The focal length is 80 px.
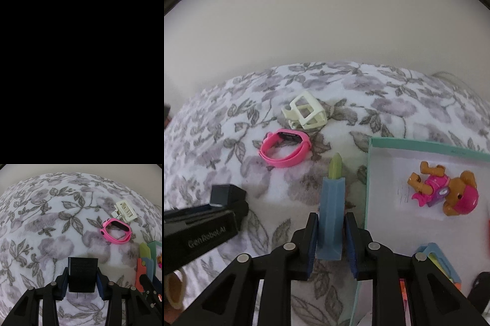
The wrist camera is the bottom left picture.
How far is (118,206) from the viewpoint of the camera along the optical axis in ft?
0.453

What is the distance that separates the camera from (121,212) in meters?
0.136

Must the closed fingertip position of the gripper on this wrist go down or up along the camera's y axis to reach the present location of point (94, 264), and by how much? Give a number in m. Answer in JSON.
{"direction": "up", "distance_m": 0.017}

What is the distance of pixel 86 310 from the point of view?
0.102 metres

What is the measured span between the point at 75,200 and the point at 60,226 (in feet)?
0.260

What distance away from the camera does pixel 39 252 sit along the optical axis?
0.416 feet

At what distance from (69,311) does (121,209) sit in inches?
8.95

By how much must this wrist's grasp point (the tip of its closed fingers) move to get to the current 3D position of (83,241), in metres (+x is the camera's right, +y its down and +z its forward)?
(0.004, -0.049, 0.008)

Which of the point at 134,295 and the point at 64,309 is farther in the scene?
the point at 64,309

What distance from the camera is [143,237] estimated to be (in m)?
0.147

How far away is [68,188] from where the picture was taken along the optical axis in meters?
0.179

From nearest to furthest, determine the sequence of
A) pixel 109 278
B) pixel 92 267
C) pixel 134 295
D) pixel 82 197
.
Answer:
pixel 134 295
pixel 92 267
pixel 109 278
pixel 82 197

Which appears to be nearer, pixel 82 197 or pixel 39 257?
pixel 39 257

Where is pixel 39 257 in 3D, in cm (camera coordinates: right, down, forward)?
(-7.7, 2.2, 12.5)

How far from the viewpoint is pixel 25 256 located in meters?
0.123

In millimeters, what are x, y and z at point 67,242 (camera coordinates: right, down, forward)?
(-23, -4, 135)

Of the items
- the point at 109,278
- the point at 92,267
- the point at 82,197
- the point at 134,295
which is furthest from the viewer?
the point at 82,197

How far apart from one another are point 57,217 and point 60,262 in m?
0.085

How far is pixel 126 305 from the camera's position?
47 mm

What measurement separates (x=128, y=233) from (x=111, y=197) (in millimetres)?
116

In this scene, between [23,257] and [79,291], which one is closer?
[79,291]

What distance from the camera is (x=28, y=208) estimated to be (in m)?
0.157

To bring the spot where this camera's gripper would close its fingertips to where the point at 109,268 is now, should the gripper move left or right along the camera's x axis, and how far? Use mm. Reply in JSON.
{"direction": "right", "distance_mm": 51}

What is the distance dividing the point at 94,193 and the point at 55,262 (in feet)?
0.644

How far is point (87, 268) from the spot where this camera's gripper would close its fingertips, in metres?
0.036

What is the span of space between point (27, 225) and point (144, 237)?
28.3 cm

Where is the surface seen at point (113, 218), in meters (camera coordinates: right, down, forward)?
(0.063, -0.053, 0.136)
